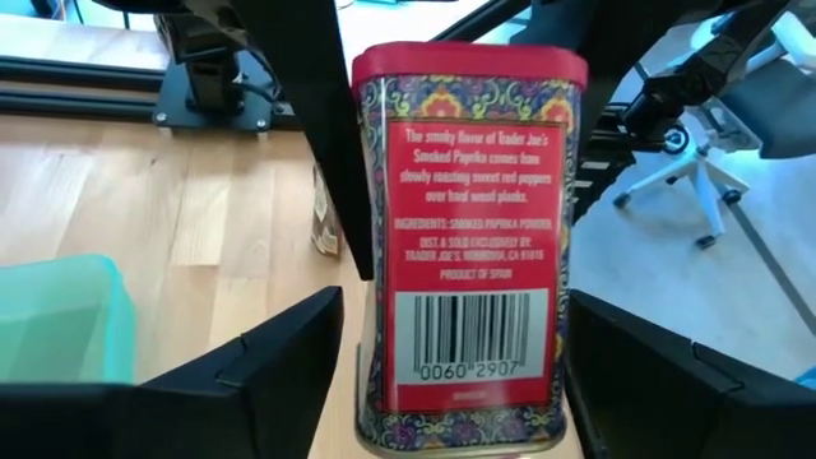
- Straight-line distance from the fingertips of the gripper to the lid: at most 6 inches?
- Yes
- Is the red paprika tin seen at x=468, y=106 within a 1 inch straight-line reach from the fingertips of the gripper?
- No
